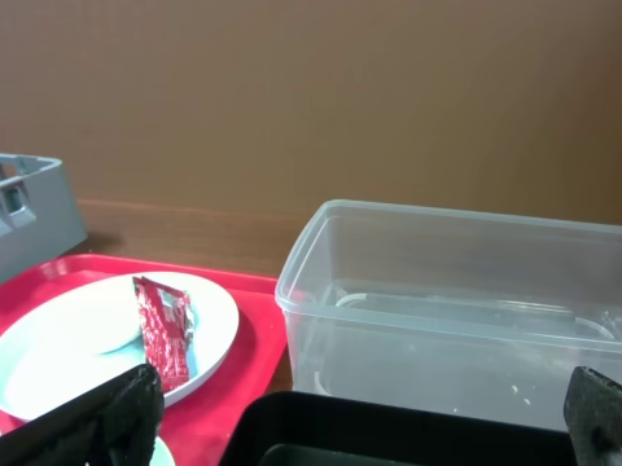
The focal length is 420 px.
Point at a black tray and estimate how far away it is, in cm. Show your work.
Position in the image: (303, 429)
Edges: (236, 429), (539, 429)
Size in pixels = 539 − 236 = 303 px
Physical size ≈ 18.3 cm
Distance = focal length × physical size / size in pixels = 420 × 18.3 / 303 = 25.4 cm
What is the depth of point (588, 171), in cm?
56.7
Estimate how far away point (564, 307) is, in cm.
42.4
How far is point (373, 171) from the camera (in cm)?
59.5
